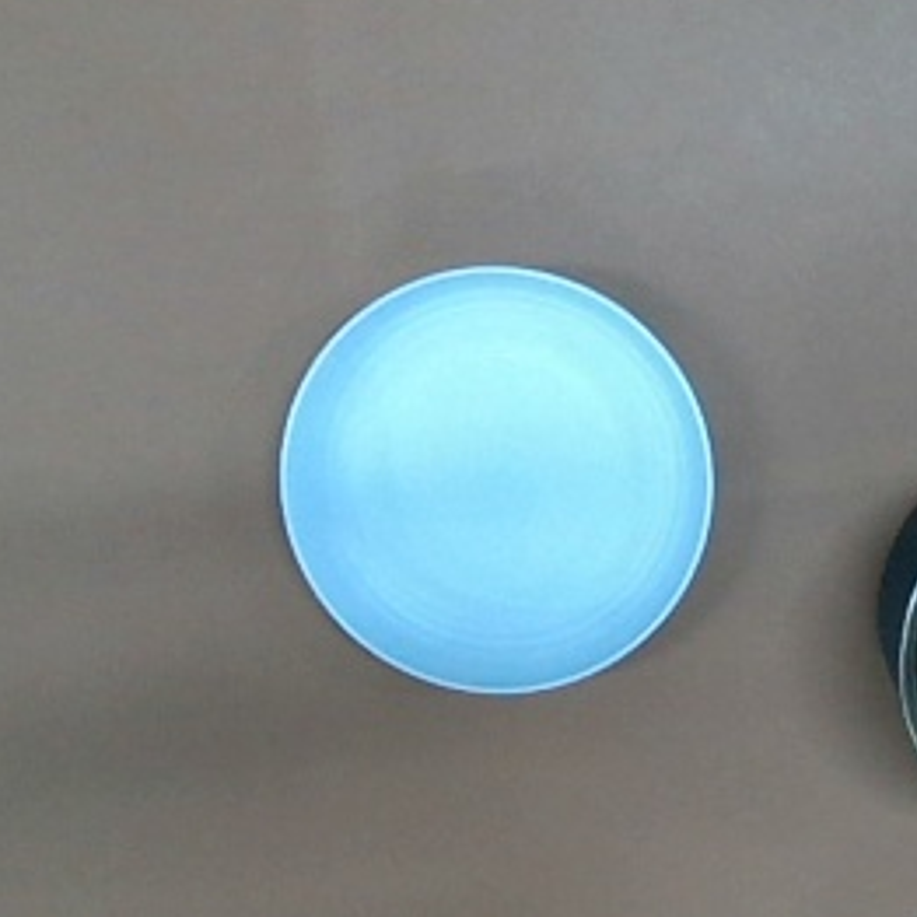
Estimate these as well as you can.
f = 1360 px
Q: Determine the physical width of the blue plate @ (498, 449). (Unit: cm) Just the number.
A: 19.9
